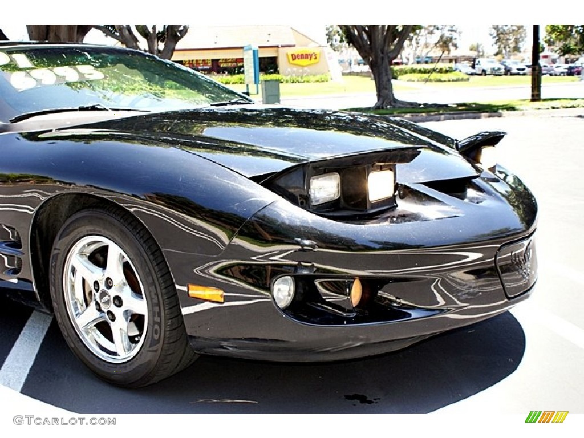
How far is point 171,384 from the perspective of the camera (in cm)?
279

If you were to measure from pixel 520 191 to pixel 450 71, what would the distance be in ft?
171

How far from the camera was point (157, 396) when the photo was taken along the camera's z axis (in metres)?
2.68

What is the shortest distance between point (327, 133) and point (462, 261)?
84 centimetres

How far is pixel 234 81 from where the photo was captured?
4438 centimetres

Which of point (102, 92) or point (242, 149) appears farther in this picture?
point (102, 92)

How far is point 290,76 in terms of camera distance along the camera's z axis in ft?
159

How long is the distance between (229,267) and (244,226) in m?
0.16

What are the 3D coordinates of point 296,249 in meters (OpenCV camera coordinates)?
(0.01, 0.10, 2.28)

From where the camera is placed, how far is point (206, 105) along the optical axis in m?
3.78

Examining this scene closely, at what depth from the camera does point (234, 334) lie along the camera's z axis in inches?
95.0

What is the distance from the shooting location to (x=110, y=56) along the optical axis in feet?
12.8

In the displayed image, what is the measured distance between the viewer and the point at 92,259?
278 cm

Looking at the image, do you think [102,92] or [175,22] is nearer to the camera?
[102,92]

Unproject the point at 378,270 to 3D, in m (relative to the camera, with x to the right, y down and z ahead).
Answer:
(0.30, 0.18, 2.34)

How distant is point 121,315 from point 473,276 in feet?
4.55

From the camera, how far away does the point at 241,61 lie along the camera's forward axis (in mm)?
57812

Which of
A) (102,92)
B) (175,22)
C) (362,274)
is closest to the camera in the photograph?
(362,274)

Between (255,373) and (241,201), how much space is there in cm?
90

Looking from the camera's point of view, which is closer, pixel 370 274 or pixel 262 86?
pixel 370 274

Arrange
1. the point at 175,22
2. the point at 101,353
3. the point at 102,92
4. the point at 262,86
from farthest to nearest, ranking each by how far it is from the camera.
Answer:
the point at 262,86 > the point at 175,22 > the point at 102,92 > the point at 101,353

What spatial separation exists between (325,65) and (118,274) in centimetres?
5191

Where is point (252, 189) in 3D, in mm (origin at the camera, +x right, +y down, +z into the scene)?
(-141, -104, 2379)
